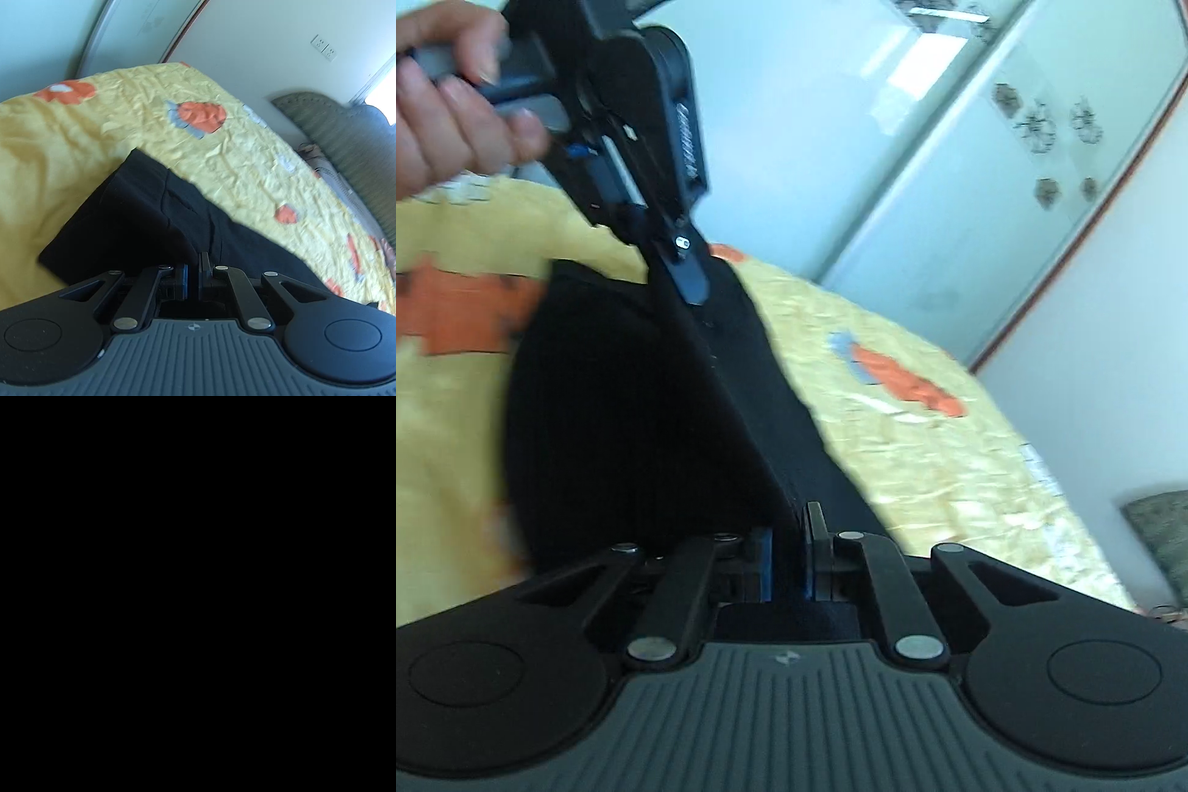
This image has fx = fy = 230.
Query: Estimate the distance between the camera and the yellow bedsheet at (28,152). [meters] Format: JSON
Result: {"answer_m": 0.170}
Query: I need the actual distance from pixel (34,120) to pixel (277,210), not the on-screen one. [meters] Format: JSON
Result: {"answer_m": 0.408}
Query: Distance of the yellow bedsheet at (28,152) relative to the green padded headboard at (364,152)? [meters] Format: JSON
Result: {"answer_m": 1.708}
